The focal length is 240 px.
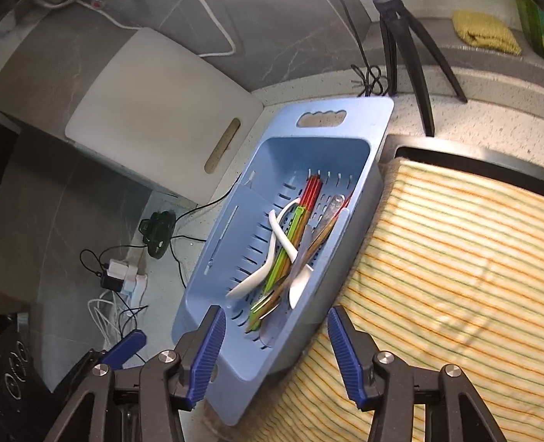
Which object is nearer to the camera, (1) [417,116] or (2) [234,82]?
(1) [417,116]

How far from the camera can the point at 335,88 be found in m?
0.374

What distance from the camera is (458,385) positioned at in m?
0.047

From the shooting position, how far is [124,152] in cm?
38.1

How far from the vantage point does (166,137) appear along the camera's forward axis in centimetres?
42.3

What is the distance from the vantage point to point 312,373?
0.662ft

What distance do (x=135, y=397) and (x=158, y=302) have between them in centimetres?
52.3

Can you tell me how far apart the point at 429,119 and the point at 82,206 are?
806 mm

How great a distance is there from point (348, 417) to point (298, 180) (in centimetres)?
31.2

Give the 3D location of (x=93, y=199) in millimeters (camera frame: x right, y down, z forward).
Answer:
(-520, -79, 559)

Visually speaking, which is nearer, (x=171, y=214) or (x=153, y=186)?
(x=153, y=186)

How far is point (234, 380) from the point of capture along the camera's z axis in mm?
195

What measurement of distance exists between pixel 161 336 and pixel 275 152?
1.488ft

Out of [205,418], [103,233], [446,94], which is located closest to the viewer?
[446,94]

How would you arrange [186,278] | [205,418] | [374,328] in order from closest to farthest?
[374,328] < [205,418] < [186,278]

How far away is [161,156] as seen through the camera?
42.6 centimetres

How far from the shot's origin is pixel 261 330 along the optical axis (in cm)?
28.4

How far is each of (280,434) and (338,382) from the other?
0.104 metres

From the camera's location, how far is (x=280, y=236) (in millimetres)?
305

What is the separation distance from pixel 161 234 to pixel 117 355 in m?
0.463

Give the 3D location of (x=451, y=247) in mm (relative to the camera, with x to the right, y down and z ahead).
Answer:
(158, 18, 166)

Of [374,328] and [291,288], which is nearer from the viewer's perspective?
[374,328]

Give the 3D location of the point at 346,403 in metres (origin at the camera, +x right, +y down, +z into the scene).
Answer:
(0.068, 0.164, 0.163)
